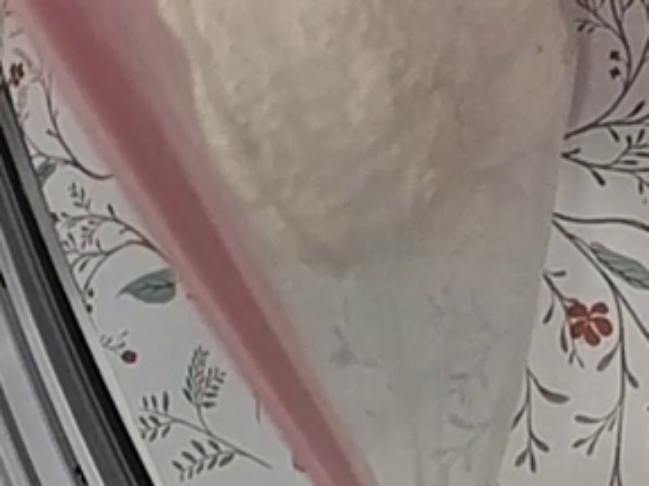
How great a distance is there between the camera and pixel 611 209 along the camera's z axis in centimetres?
24.7

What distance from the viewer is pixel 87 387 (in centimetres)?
34.1

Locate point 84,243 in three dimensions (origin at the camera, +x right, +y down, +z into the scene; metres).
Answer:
(-0.114, -0.001, 0.355)

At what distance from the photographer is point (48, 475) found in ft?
1.13

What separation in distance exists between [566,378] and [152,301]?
6.98 inches

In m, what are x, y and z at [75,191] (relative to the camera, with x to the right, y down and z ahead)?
(-0.121, -0.026, 0.363)

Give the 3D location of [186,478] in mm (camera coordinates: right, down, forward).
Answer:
(-58, 97, 308)

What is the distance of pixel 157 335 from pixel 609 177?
19.5cm

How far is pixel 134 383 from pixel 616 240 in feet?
0.68

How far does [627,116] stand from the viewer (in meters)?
0.25

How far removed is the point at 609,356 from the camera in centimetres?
24.0

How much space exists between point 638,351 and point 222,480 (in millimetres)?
169

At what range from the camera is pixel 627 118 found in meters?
0.25

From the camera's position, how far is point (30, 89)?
39.4cm

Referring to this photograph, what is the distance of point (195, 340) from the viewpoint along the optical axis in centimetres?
31.5

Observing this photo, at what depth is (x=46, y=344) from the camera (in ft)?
1.17
